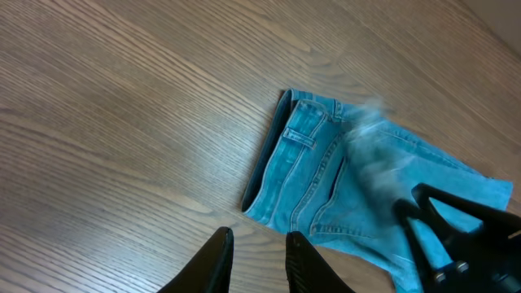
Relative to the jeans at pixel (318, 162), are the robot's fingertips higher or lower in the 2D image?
Lower
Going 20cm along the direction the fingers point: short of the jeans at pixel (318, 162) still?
Yes
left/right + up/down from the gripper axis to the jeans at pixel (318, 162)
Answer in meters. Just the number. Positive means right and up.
[0.084, -0.117]
